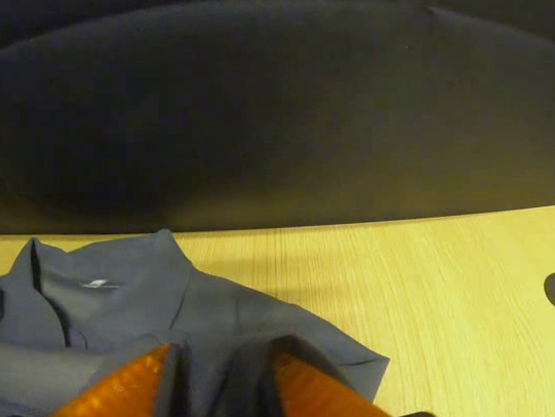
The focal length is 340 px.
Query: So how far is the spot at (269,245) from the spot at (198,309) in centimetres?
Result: 10.0 centimeters
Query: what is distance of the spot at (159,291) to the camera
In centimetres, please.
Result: 25.5 centimeters
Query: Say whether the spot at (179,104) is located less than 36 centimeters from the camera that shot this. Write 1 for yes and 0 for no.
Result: 1
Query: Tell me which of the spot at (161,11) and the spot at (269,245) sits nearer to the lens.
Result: The spot at (161,11)
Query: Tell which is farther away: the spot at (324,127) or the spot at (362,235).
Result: The spot at (362,235)
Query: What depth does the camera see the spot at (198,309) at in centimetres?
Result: 24.4 centimeters
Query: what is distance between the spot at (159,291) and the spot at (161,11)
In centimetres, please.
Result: 23.5 centimeters
